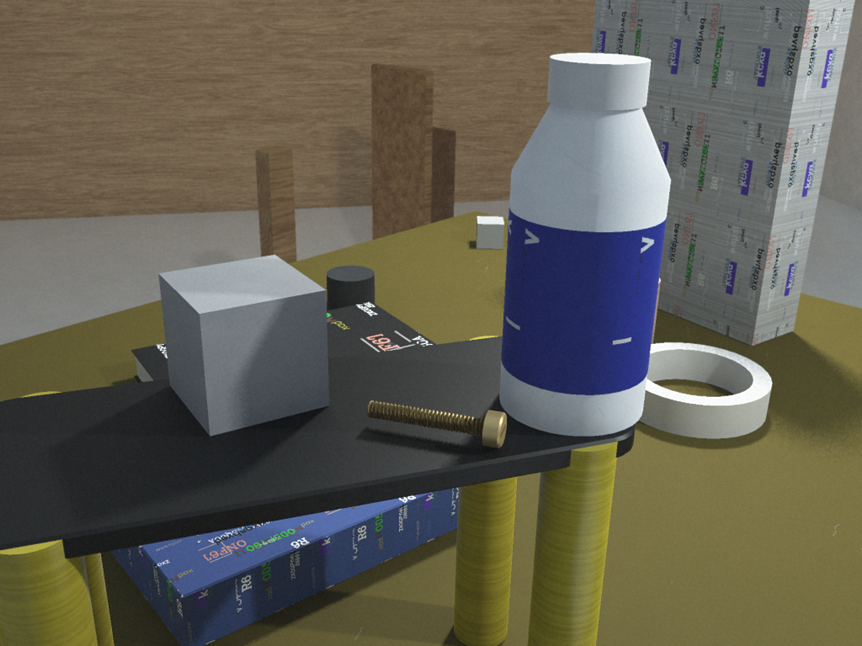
How far from the camera would you say the block at (490, 232) is?
A) 427 mm
B) 2056 mm
C) 4508 mm
D) 937 mm
D
Check whether the distance from the camera to the cube at (245, 341) is below 130 mm.
A) No
B) Yes
A
Does the point at (78, 169) appear deeper in the image than the cap at (349, 286)?
A) No
B) Yes
B
distance from camera to the point at (362, 165)?
A) 4054 mm
B) 2635 mm
A
